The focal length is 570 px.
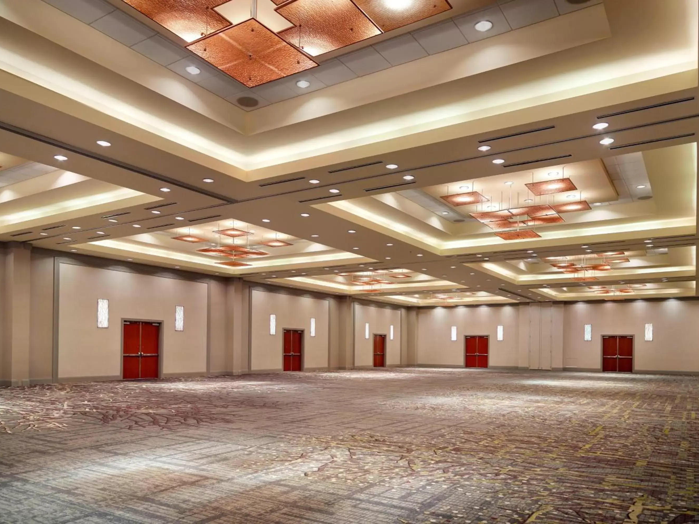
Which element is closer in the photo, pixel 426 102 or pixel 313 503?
pixel 313 503

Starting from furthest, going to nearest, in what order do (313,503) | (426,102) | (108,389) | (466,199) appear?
(108,389) > (466,199) > (426,102) > (313,503)

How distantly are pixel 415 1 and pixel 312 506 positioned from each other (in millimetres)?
5091

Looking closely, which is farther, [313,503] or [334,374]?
[334,374]

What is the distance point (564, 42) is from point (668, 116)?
7.00 ft

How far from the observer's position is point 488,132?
29.1 ft

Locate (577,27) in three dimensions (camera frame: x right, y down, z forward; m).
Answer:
(2.94, -3.02, 7.27)

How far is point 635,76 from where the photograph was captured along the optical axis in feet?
25.4

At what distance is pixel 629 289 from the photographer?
104ft

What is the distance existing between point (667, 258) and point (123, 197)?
21606 mm

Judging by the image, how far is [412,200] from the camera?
53.5ft

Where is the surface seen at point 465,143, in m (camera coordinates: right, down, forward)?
(1.91, -1.96, 9.38)

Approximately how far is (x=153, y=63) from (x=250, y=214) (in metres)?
6.50

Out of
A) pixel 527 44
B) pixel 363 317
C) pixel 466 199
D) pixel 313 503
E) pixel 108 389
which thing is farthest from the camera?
pixel 363 317

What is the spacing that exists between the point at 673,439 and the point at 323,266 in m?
16.5

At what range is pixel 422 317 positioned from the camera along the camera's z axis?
144 feet

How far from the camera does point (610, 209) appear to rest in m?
16.3

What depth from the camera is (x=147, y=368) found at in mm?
23897

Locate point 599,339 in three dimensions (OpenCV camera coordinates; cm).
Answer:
(1614, 503, 3639)

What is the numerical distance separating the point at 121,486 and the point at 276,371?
78.5 ft

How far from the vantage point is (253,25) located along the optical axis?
6.01 metres

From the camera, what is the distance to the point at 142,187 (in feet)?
41.3

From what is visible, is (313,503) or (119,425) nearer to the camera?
(313,503)
